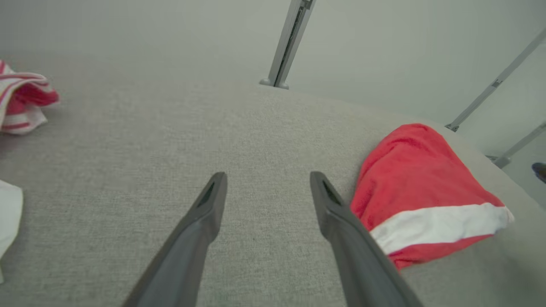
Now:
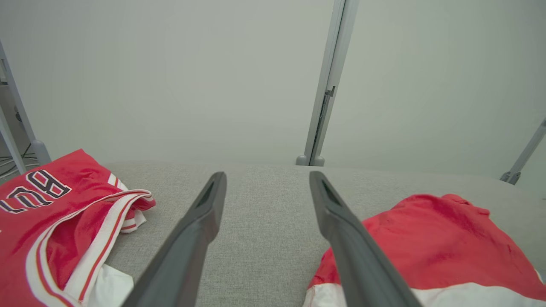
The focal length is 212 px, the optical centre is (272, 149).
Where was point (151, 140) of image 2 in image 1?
[74, 35]
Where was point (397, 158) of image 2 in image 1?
[359, 96]
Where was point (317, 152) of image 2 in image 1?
[282, 78]
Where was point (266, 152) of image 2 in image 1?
[225, 70]
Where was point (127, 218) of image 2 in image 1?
[11, 113]
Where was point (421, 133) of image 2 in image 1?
[387, 73]
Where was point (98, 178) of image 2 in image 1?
out of view
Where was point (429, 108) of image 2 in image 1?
[402, 47]
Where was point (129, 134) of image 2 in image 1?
[41, 23]
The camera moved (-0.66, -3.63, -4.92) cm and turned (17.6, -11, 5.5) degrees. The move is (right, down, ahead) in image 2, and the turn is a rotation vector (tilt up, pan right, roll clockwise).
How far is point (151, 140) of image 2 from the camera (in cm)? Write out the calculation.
Same point in image 1: (74, 35)
Lens distortion: too large to triangulate
Depth ~ 72.1 cm
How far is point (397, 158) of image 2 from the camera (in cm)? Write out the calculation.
Same point in image 1: (359, 96)
Lens distortion: small
With the camera's turn undone = (359, 96) rotated by (-17.6, 11, -5.5) degrees = (404, 150)
Parallax in y = 150 - 158 = -8 px, too small to triangulate
Depth ~ 84.8 cm
